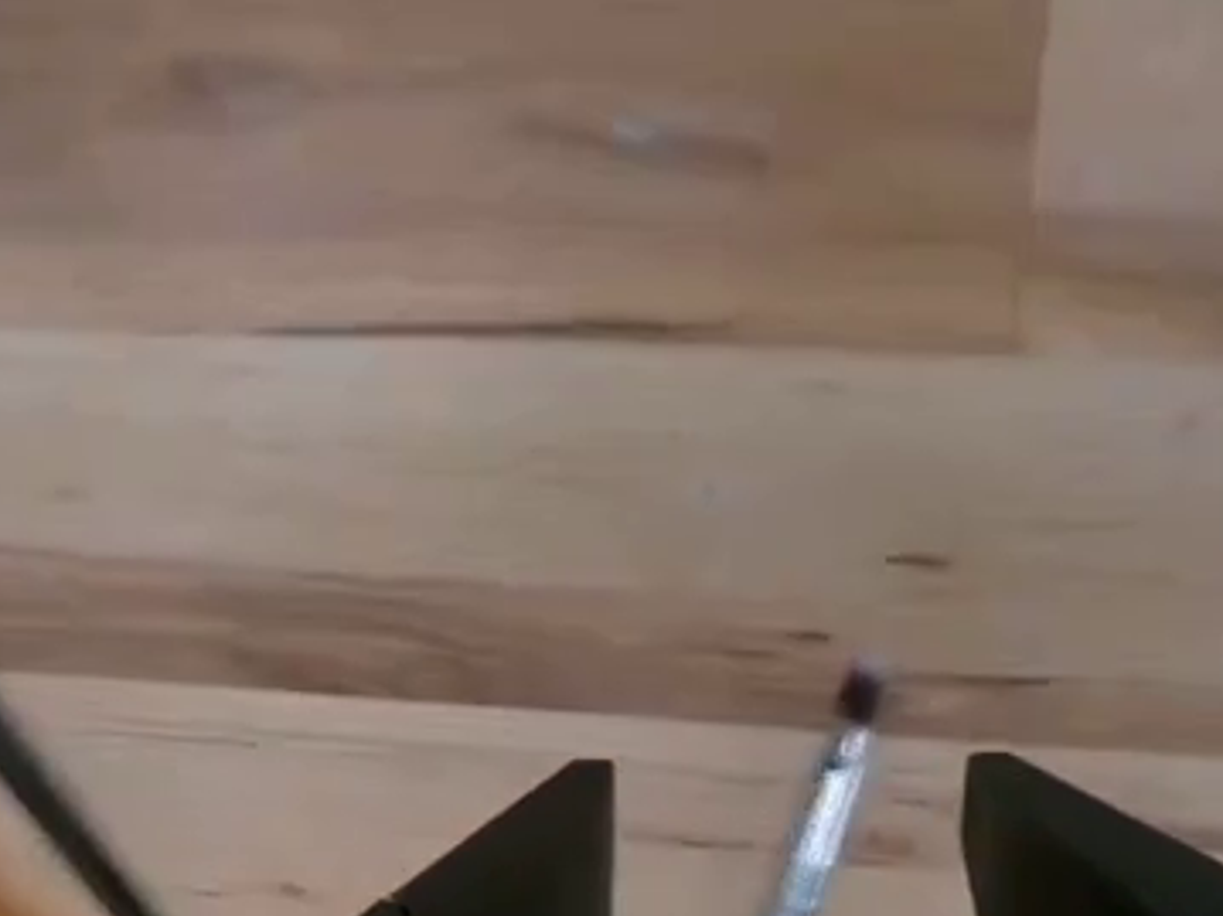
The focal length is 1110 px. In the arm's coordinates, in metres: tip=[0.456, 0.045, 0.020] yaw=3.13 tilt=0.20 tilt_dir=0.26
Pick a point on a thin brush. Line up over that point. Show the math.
Thin brush: at (836, 791)
Where the gripper would land: (825, 693)
Offset right in the picture ~ 0.001 m
Offset up in the picture ~ -0.013 m
Picture right, in the arm's axes = (cos(yaw), sin(yaw)) = (cos(3.13), sin(3.13)) = (-1.000, 0.012)
Picture up, in the arm's axes = (-sin(yaw), cos(yaw)) = (-0.012, -1.000)
Move = offset right * picture right + offset up * picture up = 0.001 * (-1.000, 0.012) + (-0.013) * (-0.012, -1.000) = (-0.001, 0.013) m
New position = tip + move = (0.456, 0.045) + (-0.001, 0.013) = (0.455, 0.058) m
Distance to move = sqrt((-0.001)**2 + 0.013**2) = 0.013 m
Lined up before moving (within 0.02 m)? 0.013 < 0.02, so yes
